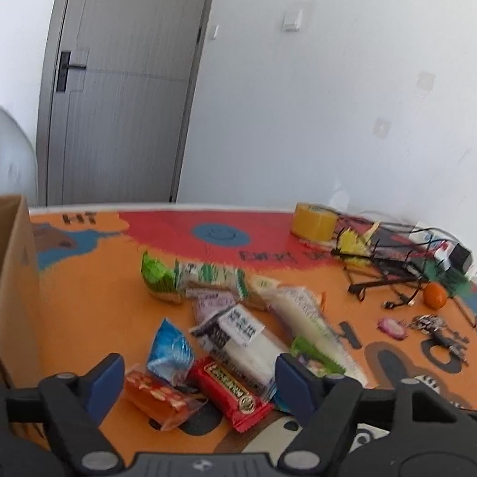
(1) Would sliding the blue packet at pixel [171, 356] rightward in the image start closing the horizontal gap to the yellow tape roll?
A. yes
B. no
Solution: A. yes
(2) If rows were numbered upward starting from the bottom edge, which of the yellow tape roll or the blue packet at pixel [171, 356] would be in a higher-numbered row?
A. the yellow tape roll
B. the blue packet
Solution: A. the yellow tape roll
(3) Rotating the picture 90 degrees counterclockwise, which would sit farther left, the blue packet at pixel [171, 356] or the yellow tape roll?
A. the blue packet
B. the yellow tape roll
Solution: B. the yellow tape roll
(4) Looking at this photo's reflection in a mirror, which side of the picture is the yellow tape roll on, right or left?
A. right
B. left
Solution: B. left
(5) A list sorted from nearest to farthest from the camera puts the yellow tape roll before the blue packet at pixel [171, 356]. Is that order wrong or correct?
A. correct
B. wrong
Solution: B. wrong
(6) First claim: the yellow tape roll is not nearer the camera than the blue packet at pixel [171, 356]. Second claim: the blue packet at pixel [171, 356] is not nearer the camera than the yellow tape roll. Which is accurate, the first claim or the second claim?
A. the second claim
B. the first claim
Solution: B. the first claim
